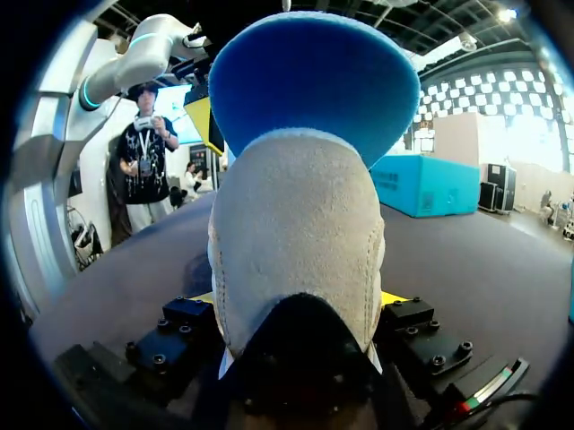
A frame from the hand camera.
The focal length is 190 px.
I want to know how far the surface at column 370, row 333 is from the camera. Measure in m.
Maybe 0.063 m.
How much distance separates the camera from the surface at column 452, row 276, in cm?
The surface at column 452, row 276 sits about 15.8 cm away.
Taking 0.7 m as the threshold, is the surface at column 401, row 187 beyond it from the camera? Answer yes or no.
no
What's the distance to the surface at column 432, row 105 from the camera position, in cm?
It's roughly 408.2 cm from the lens.
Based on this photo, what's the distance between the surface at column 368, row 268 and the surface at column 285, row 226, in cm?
3.3 cm
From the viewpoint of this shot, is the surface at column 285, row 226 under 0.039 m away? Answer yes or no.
no
